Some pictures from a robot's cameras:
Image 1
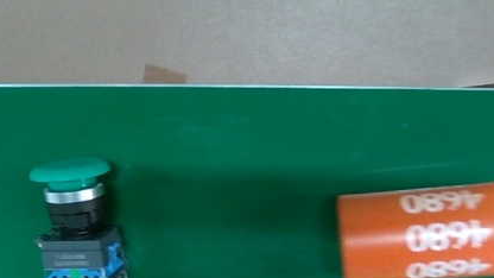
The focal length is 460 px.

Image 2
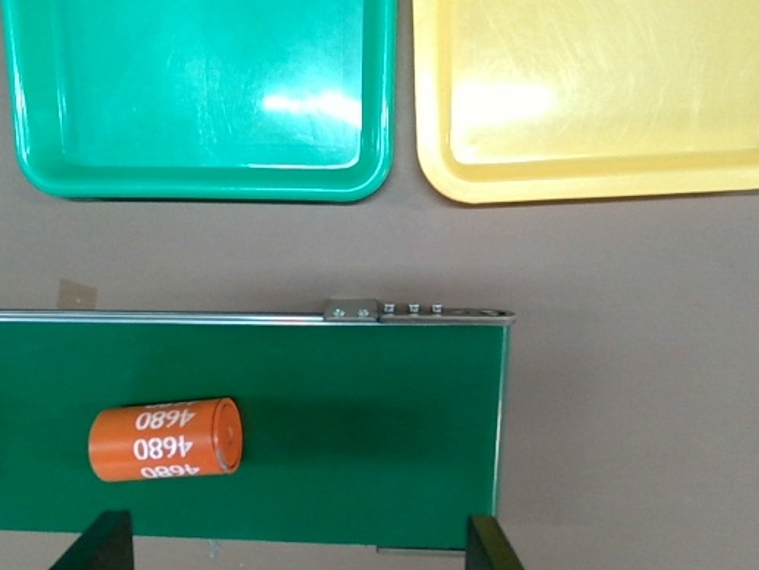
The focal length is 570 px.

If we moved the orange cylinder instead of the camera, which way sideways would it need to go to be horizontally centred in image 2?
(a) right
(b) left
a
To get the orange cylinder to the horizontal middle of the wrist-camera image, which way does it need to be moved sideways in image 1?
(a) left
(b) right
a
